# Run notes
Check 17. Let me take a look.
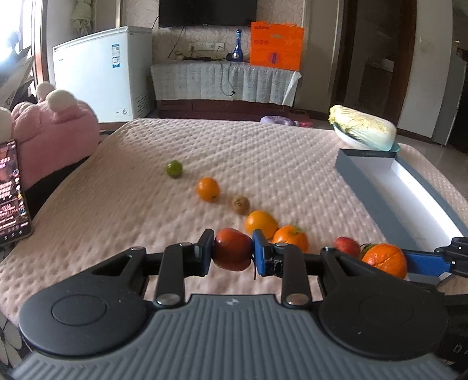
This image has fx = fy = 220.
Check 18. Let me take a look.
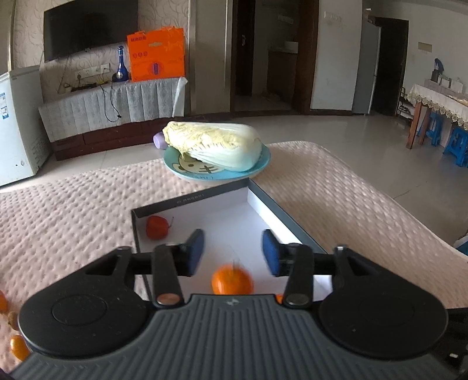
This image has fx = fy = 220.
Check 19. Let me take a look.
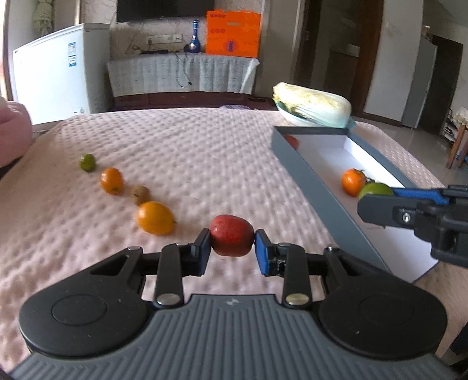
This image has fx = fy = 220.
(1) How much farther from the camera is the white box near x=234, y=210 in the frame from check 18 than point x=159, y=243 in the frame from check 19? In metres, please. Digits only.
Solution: 0.117
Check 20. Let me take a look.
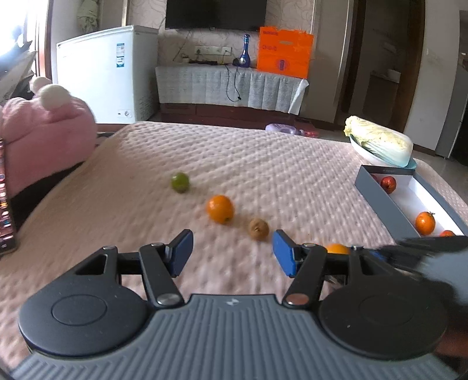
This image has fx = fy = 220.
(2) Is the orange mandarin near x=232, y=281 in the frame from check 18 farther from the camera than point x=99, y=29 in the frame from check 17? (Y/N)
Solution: N
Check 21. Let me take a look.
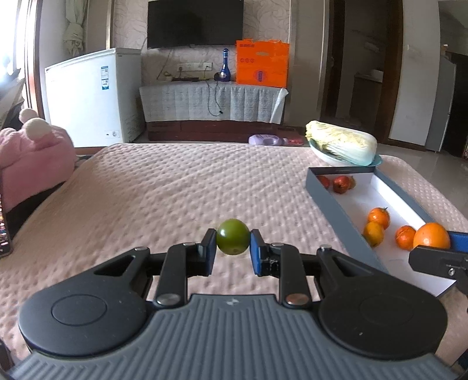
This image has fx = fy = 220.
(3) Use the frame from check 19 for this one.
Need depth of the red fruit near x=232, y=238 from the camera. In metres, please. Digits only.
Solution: 0.142
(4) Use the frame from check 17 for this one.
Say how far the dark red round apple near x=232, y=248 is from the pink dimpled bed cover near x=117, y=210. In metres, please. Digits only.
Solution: 0.209
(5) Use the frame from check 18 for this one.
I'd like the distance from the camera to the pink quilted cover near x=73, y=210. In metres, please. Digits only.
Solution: 0.300
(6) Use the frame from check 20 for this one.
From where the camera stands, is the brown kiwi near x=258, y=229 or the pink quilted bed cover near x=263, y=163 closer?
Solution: brown kiwi
